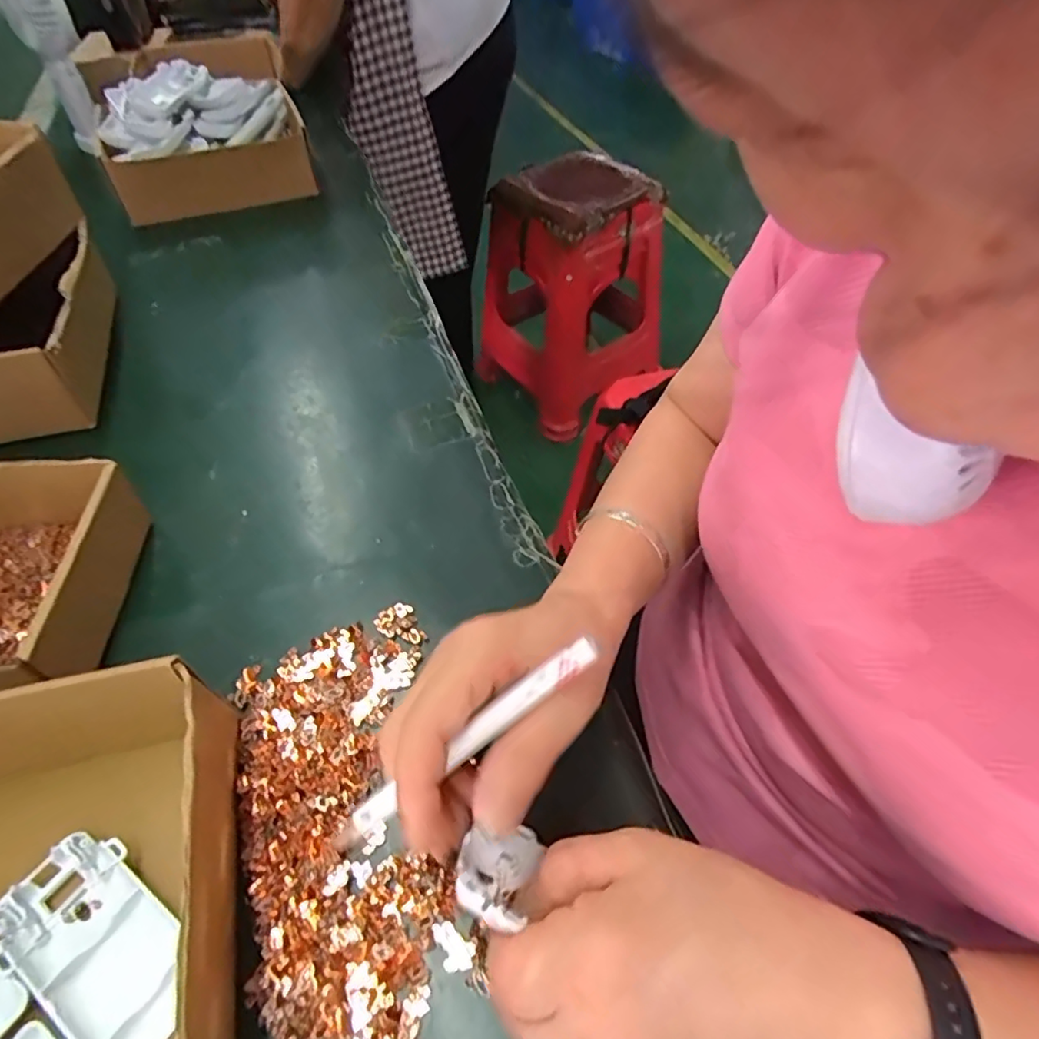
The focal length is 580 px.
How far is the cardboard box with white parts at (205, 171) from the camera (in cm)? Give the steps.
Edge pixels: (100, 155), (311, 155)
Actual span ≈ 23.2 cm
Span in the image = 311 - 100 = 211 px
Depth = focal length · actual span / span in the image = 580 · 23.2 / 211 = 63.8 cm
